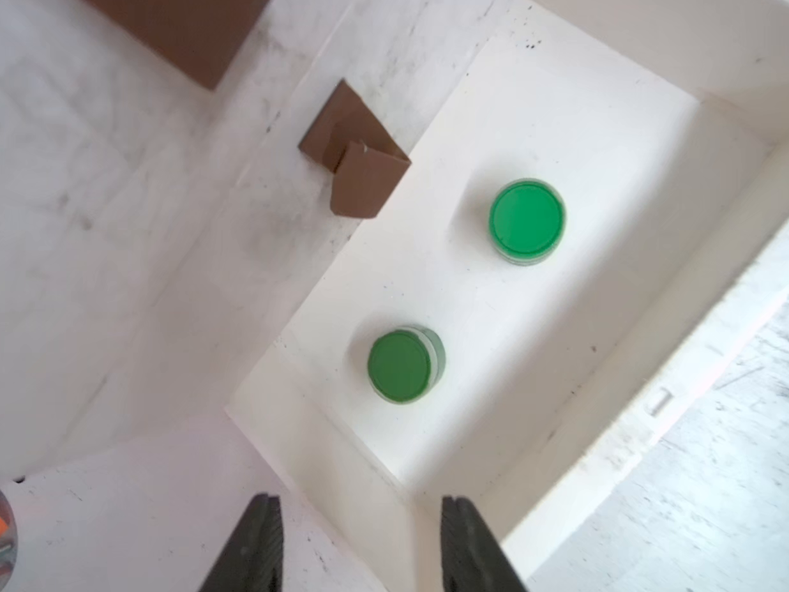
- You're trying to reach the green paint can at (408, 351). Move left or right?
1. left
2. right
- 2. right
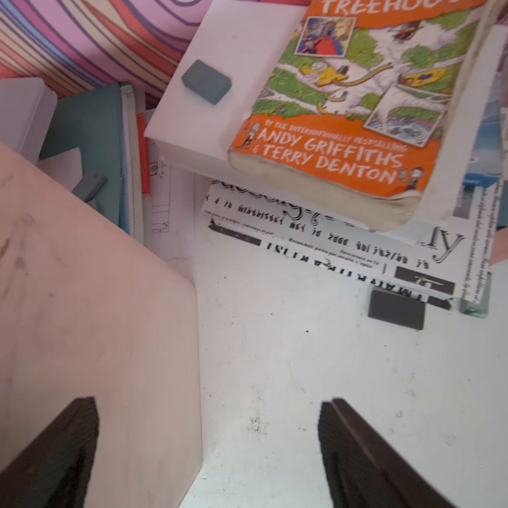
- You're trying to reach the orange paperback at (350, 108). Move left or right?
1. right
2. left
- 1. right
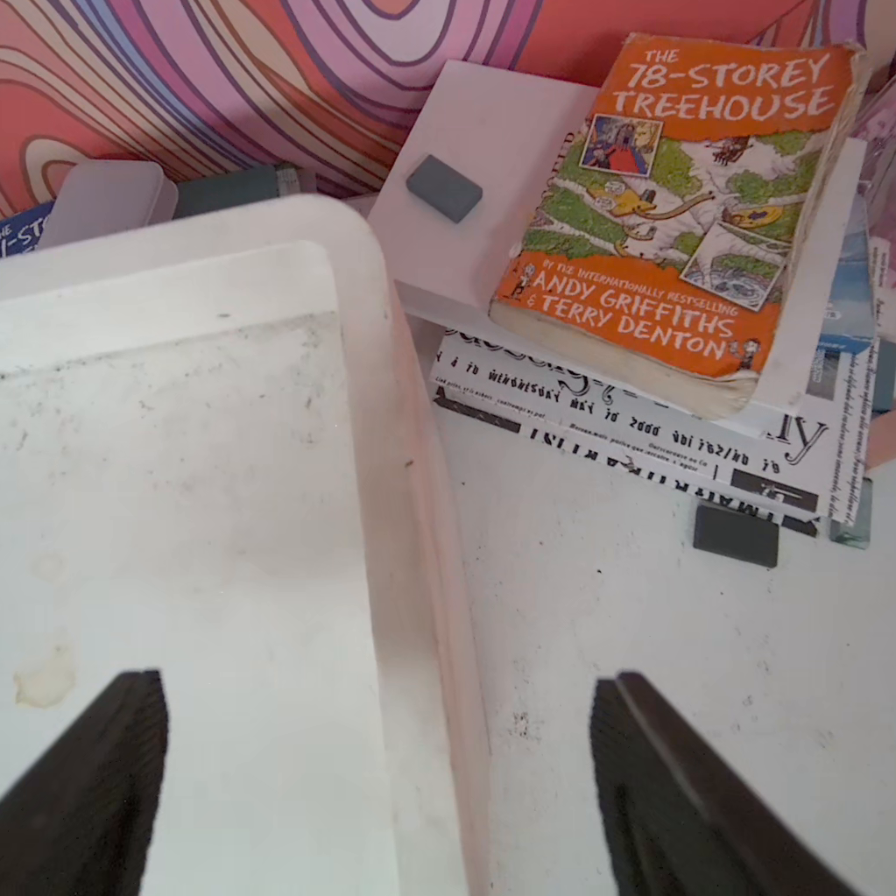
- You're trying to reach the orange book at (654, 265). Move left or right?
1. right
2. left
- 1. right
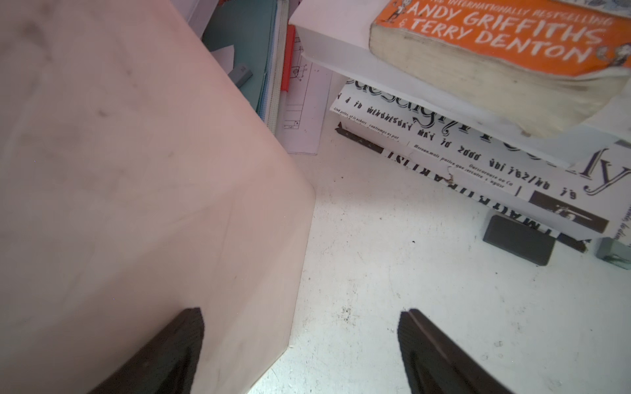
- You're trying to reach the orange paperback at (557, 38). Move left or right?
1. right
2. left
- 1. right
